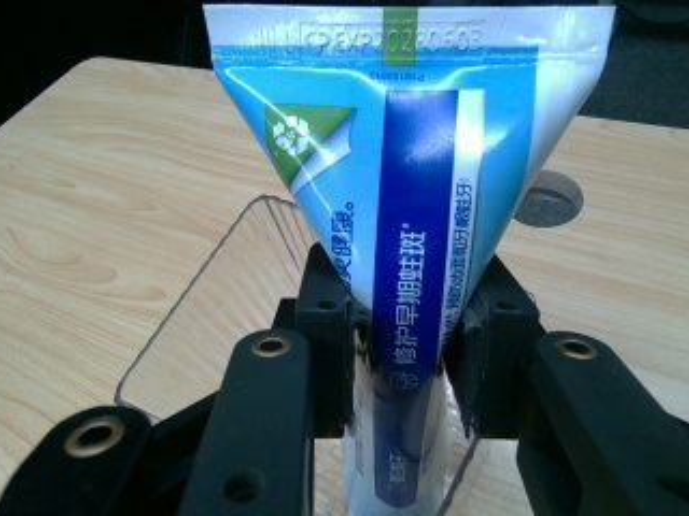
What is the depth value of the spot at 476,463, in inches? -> Maybe 8.5 in.
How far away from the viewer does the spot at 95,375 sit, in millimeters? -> About 291 mm.
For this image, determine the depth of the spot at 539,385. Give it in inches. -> Maybe 2.7 in.
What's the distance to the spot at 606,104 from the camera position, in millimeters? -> The spot at 606,104 sits about 1201 mm away.
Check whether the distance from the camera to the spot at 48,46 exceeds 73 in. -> nope
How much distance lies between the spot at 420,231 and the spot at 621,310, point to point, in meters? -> About 0.213 m apart.
